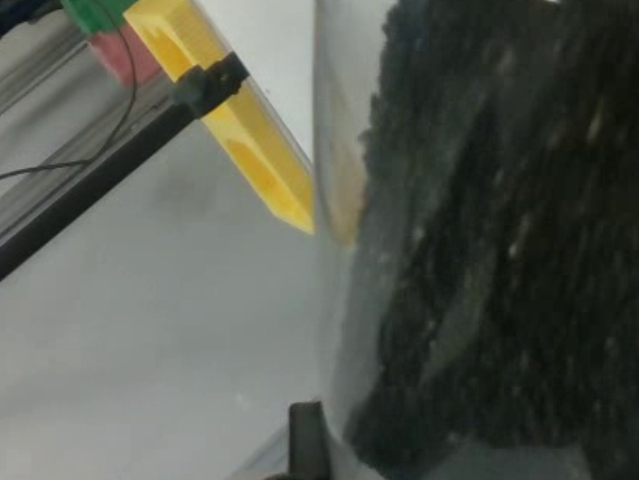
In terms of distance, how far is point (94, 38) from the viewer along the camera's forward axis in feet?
7.039

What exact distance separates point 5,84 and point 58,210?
7.569 ft

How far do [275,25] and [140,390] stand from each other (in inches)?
29.54

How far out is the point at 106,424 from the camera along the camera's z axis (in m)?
1.225

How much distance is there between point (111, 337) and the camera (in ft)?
4.468

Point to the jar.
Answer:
(552,198)

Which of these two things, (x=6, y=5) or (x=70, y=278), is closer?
(x=70, y=278)

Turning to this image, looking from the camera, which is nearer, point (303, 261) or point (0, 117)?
point (303, 261)

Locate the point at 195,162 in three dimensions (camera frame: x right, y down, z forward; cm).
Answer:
(-21.4, -13.4, 161.8)

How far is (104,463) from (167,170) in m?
0.624

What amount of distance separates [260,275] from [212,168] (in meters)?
0.339

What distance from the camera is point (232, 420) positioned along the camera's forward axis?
1120 millimetres

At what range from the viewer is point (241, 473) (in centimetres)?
96.9

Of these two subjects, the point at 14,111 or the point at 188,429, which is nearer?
the point at 188,429

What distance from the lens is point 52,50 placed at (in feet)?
9.510

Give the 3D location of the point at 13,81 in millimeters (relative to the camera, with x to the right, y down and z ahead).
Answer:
(-926, -480, 2867)

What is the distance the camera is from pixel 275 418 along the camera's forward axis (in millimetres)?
1086

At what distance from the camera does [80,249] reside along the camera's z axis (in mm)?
1589
